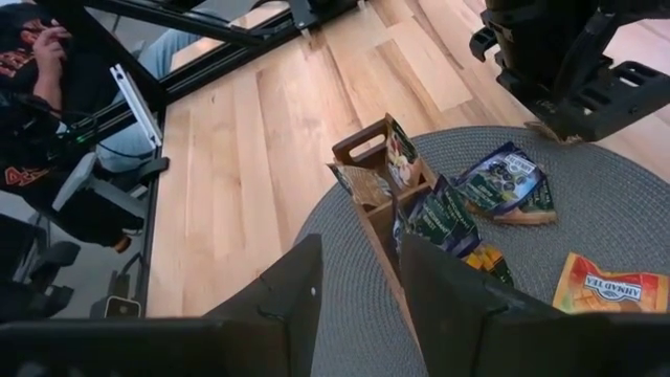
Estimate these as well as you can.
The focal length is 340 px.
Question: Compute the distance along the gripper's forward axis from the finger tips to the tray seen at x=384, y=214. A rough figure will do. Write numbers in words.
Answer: nineteen centimetres

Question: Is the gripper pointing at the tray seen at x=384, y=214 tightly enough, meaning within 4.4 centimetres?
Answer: no

